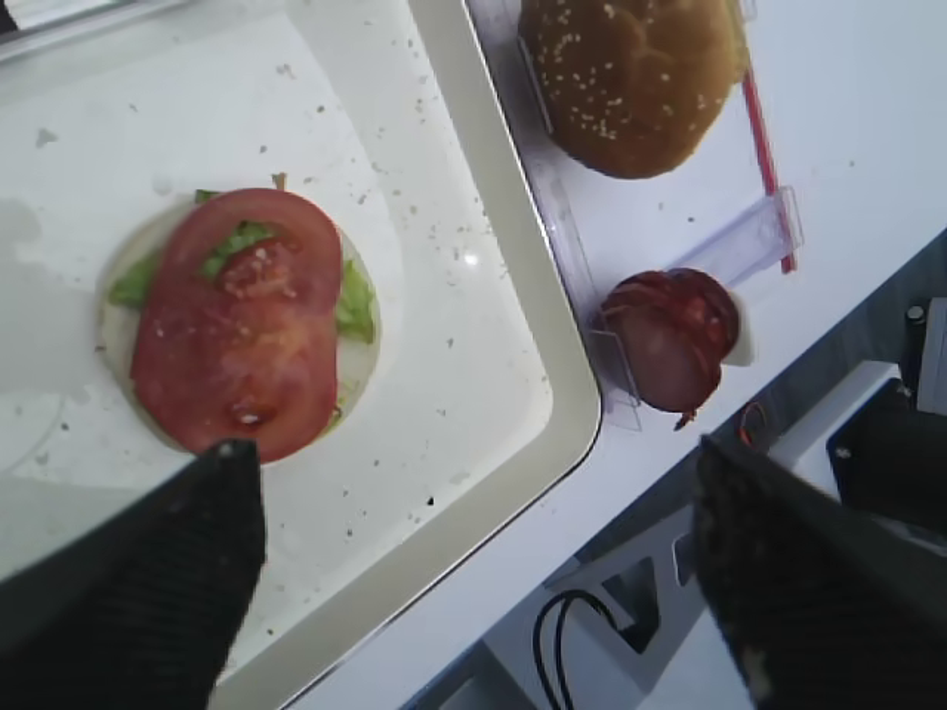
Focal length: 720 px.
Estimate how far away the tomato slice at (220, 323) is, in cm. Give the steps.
Actual size: about 6.0 cm
Endpoints: (141, 321), (335, 328)
Size in pixels = sqrt((335 - 141)^2 + (328 - 321)^2) = 194 px
Distance from the camera = focal length * actual size / size in pixels = 720 * 6.0 / 194 = 22.3 cm
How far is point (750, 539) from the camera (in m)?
0.101
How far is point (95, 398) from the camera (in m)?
0.241
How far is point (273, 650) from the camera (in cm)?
28.2
